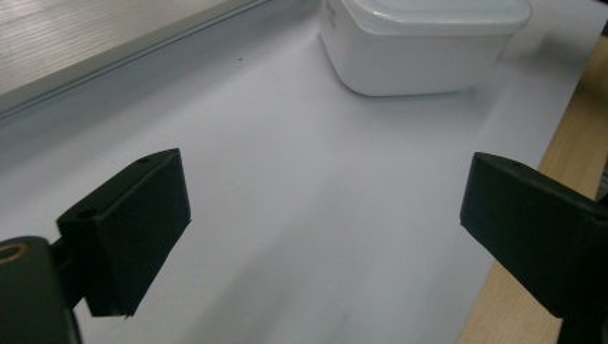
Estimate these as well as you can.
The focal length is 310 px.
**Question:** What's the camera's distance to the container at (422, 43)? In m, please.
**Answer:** 0.187 metres

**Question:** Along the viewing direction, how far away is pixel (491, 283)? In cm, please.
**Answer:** 15.8 centimetres

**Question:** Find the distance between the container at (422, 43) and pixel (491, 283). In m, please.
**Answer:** 0.140 metres

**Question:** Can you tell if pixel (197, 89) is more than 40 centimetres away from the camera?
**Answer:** No

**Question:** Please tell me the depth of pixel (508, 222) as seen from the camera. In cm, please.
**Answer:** 7.8 centimetres

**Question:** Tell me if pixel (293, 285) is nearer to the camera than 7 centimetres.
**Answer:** No

